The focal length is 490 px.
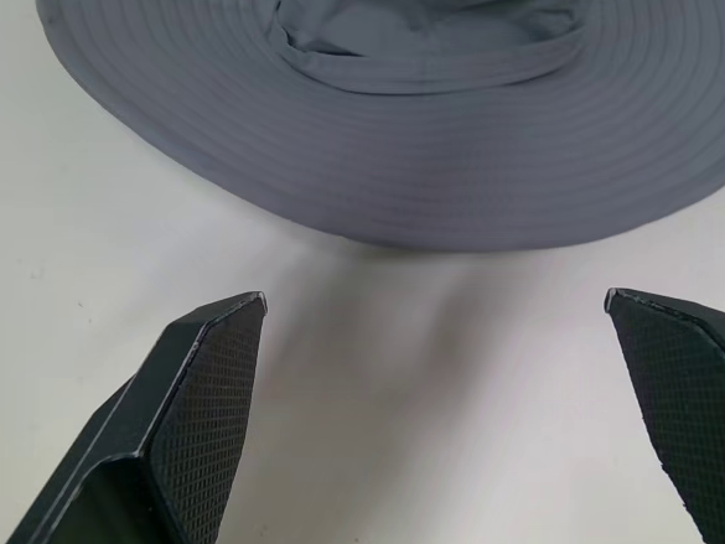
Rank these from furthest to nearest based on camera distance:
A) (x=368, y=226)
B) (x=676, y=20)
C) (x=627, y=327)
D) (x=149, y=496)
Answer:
(x=676, y=20)
(x=368, y=226)
(x=627, y=327)
(x=149, y=496)

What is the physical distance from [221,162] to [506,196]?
0.348 ft

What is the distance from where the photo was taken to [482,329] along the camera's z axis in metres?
0.183

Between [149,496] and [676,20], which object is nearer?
[149,496]

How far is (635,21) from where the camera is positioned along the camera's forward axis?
0.234 m

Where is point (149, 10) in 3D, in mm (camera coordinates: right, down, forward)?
(-98, -120, 223)

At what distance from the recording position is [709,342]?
6.8 centimetres

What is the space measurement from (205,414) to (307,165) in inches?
5.08

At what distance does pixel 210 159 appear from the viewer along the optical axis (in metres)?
0.183

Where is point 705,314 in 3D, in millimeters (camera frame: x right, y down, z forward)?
(52, 6, 74)

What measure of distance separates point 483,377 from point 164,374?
13.1 centimetres

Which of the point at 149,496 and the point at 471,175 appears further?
the point at 471,175

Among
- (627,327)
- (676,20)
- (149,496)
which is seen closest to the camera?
(149,496)

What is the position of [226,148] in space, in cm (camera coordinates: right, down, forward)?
(-5.2, -4.7, 18.6)

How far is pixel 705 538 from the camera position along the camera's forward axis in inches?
2.81

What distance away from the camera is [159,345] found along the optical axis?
7.3 centimetres

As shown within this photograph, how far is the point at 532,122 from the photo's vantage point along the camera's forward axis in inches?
8.00

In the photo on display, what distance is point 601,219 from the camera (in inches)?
6.97

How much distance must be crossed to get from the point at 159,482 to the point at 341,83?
181 millimetres

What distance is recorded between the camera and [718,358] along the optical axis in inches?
2.63

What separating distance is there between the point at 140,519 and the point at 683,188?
20.9 centimetres

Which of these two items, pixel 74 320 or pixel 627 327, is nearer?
pixel 627 327

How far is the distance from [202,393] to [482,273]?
145mm
